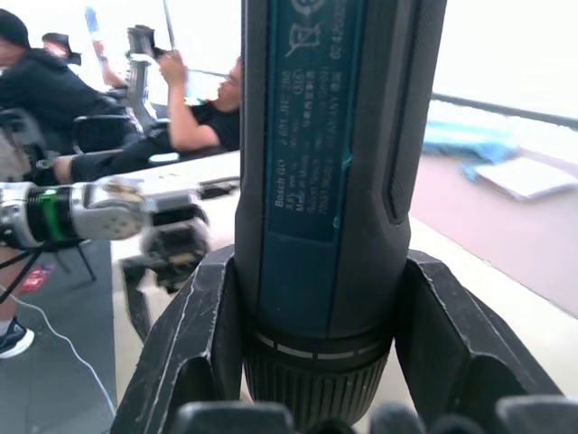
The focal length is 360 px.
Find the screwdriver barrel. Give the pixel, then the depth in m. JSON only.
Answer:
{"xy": [334, 162], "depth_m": 0.060}

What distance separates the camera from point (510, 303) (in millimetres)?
347

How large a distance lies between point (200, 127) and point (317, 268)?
3.739ft

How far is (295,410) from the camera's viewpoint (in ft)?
0.263

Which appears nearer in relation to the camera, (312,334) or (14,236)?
(312,334)

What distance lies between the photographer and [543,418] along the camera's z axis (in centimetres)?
4.8

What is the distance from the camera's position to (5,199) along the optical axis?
324mm

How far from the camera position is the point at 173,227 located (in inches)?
13.24

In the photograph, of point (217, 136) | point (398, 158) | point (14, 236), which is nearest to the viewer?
point (398, 158)

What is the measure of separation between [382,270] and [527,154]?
755 mm

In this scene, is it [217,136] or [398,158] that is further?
[217,136]

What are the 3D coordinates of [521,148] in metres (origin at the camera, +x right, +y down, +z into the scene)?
(0.456, -0.130, 0.702)

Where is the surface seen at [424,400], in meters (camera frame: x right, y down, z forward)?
(0.025, 0.036, 0.068)

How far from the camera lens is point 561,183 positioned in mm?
549

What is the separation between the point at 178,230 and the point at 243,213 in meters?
0.285

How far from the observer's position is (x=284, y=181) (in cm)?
6.2

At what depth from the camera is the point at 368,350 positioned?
7.5cm

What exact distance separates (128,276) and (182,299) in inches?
11.20
